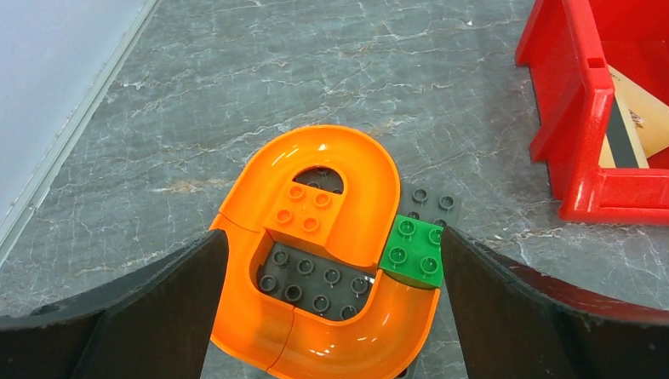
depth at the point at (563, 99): 192 mm.
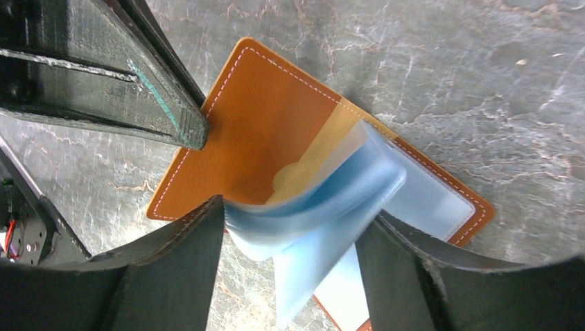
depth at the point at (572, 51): 127 mm.
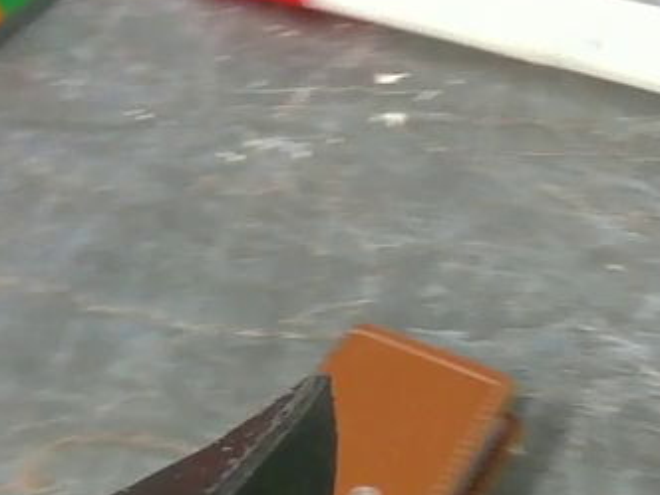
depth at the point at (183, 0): 469 mm.
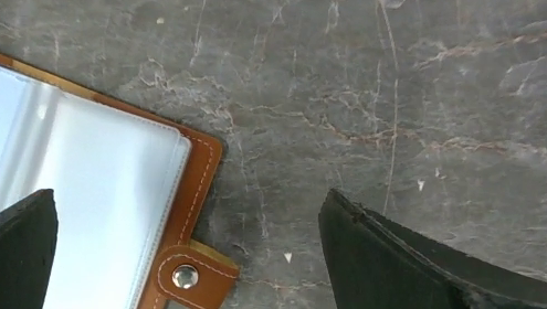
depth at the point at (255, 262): 195 mm.
